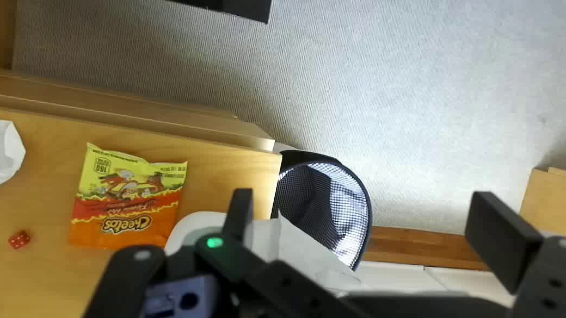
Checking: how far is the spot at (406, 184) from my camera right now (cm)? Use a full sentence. The distance between the lens and the spot at (406, 184) is 147.5 cm.
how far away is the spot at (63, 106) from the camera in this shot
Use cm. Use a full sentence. The spot at (63, 106) has a depth from the camera of 51.7 cm.
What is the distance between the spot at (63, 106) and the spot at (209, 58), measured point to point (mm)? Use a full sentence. The vector from the spot at (63, 106) to the spot at (209, 58) has a length of 745 mm.
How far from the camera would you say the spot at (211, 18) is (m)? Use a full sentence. The distance between the lens and the spot at (211, 18) is 1.198 m.
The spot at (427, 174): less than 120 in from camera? Yes
